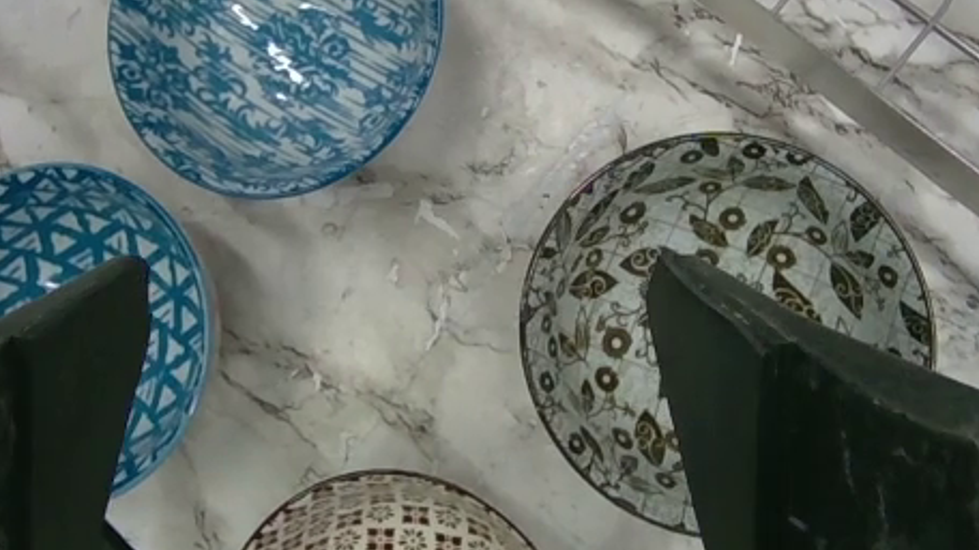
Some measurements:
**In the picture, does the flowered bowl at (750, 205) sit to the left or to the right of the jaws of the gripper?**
right

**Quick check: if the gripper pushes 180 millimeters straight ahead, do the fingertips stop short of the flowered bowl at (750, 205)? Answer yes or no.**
no

